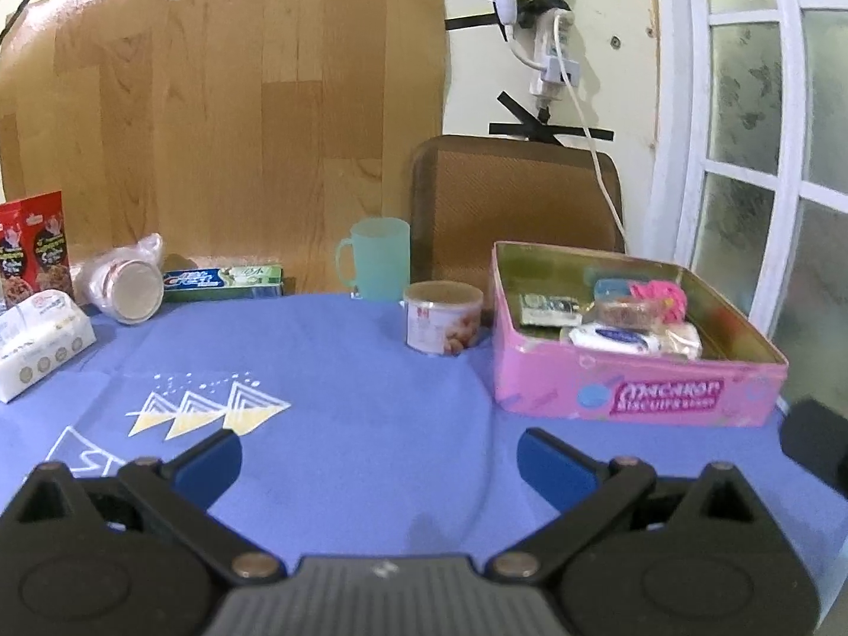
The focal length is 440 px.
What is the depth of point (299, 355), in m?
0.43
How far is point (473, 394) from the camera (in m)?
0.36
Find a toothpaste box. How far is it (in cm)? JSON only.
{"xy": [224, 285], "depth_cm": 57.3}
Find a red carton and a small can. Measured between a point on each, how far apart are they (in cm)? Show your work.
Red carton: at (34, 255), depth ~ 42.1 cm
Small can: at (443, 317), depth ~ 42.0 cm
Offset across the image ~ 51.2 cm
Depth offset = 42.1 - 42.0 = 0.1 cm
Distance = sqrt(offset across the image**2 + depth offset**2) = sqrt(51.2**2 + 0.1**2) = 51.2 cm
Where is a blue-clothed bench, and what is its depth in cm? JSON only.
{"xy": [351, 373], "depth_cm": 39.9}
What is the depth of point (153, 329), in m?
0.48
